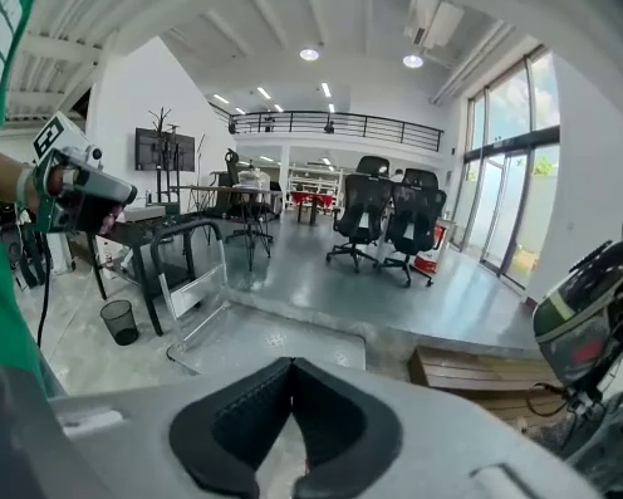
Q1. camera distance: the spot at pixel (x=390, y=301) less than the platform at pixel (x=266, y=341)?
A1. No

